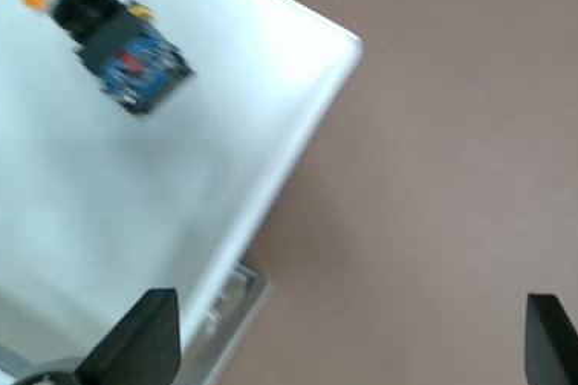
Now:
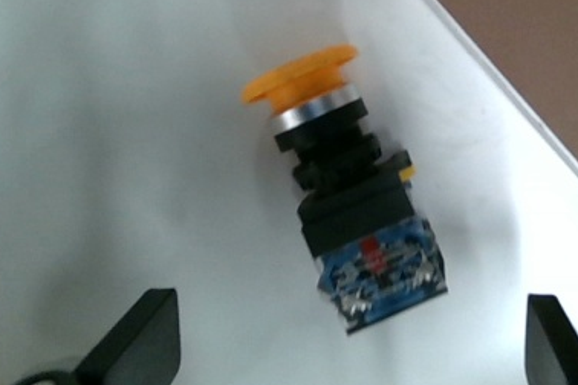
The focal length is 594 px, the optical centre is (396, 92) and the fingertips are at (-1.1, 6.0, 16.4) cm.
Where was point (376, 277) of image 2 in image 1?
[134, 73]
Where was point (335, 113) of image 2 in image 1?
out of view
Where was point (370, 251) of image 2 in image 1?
[123, 57]
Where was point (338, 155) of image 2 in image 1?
[88, 10]
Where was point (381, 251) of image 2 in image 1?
[131, 56]
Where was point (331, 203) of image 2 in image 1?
[91, 39]
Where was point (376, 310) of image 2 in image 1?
[144, 95]
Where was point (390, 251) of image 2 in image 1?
[136, 55]
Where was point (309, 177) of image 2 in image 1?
[77, 31]
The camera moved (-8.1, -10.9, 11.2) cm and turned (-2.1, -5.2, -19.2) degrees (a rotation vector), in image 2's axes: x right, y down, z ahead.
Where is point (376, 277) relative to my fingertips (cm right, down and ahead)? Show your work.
Match in image 1: (134, 73)
Lens distortion: small
Corrected for the turn = (134, 73) rotated by (2.1, 5.2, 19.2) degrees = (218, -21)
Shift in y = -21 - 277 = -298 px
Pixels from centre = -21 - 92 = -113 px
Depth = (focal length · move down - pixels from centre · move ahead) / shift = (594 · (-10.9) - (-113) · 11.2) / (-298) = (-6474.6 - (-1265.6)) / (-298) = -5209 / (-298) = 17.5 cm
Right of the camera = (x - centre x) · depth / focal length = (376 - 396) · 17.5 / 594 = -0.6 cm
Down from the camera = (y - centre y) · depth / focal length = (277 - 92) · 17.5 / 594 = 5.5 cm
Offset = (right, down, depth) - fingertips = (-0.6, 5.5, 17.5) - (-1.1, 6.0, 16.4) = (0.5, -0.5, 1.1) cm
Would closing now pinch that exact spot? maybe
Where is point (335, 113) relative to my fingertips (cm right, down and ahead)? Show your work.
Match in image 1: out of view, so can't triangulate
Depth ≈ 17.5 cm
Right of the camera = (x - centre x) · depth / focal length = (335 - 396) · 17.5 / 594 = -1.8 cm
Down from the camera = (y - centre y) · depth / focal length = (113 - 92) · 17.5 / 594 = 0.6 cm
Offset = (right, down, depth) - fingertips = (-1.8, 0.6, 17.5) - (-1.1, 6.0, 16.4) = (-0.7, -5.4, 1.1) cm
Would closing now pinch that exact spot? no
